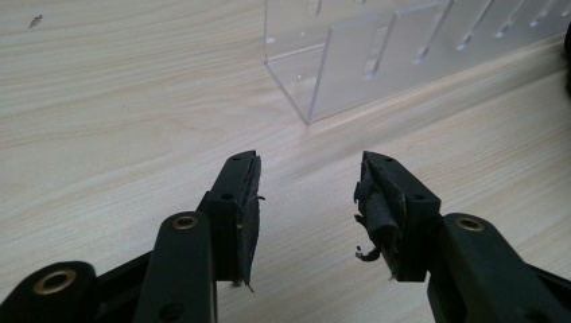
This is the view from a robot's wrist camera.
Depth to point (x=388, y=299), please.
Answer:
13.7 cm
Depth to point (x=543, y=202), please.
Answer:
17.3 cm
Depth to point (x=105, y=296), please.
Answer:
6.1 cm
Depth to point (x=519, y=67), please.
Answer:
23.9 cm
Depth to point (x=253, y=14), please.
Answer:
24.7 cm
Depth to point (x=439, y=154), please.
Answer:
18.5 cm
